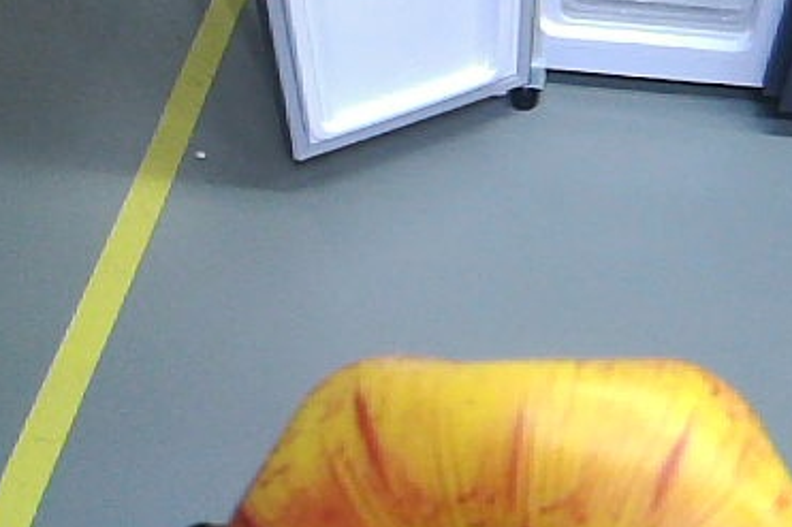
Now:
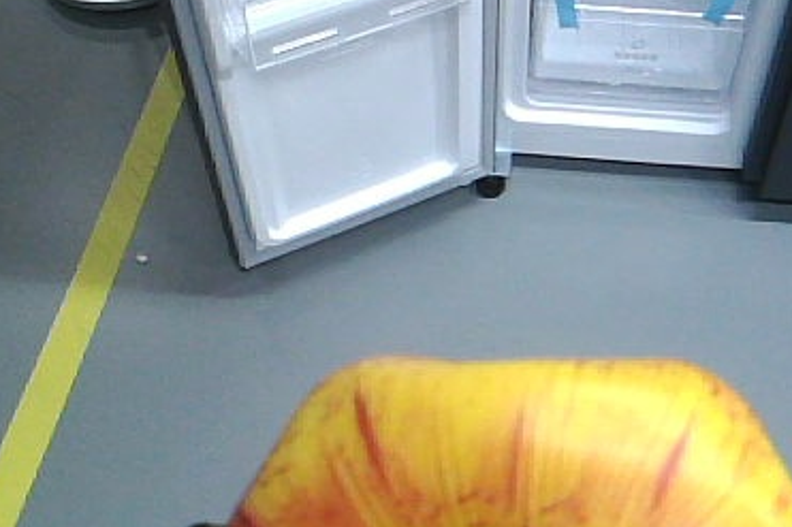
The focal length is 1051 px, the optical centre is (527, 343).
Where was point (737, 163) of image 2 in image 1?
[758, 81]
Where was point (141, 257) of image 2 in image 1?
[201, 153]
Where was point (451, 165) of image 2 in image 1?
[490, 71]
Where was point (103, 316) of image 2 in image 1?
[166, 205]
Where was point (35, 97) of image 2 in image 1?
[99, 11]
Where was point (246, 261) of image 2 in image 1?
[299, 154]
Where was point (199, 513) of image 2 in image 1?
[256, 375]
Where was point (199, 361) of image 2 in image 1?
[255, 245]
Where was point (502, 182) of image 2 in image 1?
[536, 95]
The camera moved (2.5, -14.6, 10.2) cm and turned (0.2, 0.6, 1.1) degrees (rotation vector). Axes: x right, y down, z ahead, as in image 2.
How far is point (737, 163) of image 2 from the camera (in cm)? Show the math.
Match in image 1: (758, 81)
Lens distortion: small
With the camera's turn undone = (758, 81) rotated by (-0.2, -0.6, -1.1) degrees = (741, 81)
Parallax in y = 81 − 163 = -82 px
Pixels from centre = 81 − 343 = -262 px
Depth = (focal length × move down − pixels from centre × move ahead) ÷ parallax = (1051 × (-14.6) − (-262) × 10.2) ÷ (-82) = (-15344.6 − (-2672.4)) ÷ (-82) = -12672.2 ÷ (-82) = 154.5 cm
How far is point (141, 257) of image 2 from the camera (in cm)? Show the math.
Match in image 1: (201, 153)
Lens distortion: small
With the camera's turn undone = (201, 153) rotated by (-0.2, -0.6, -1.1) degrees = (186, 163)
Parallax in y = 163 − 257 = -94 px
Pixels from centre = 163 − 343 = -180 px
Depth = (focal length × move down − pixels from centre × move ahead) ÷ parallax = (1051 × (-14.6) − (-180) × 10.2) ÷ (-94) = (-15344.6 − (-1836)) ÷ (-94) = -13508.6 ÷ (-94) = 143.7 cm
